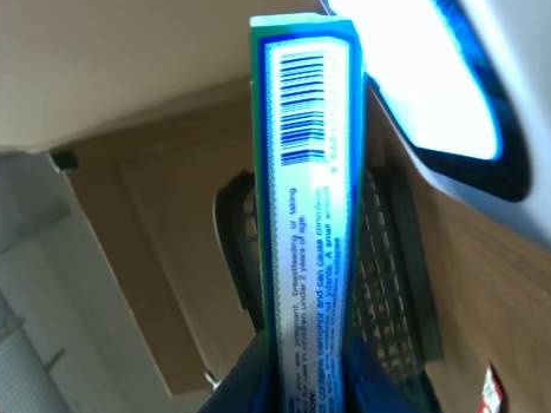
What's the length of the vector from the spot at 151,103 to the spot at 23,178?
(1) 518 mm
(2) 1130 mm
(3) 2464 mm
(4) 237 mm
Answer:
3
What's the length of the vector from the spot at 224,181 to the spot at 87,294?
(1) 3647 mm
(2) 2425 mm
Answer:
2
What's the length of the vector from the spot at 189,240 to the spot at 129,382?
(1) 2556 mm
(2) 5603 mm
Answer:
1
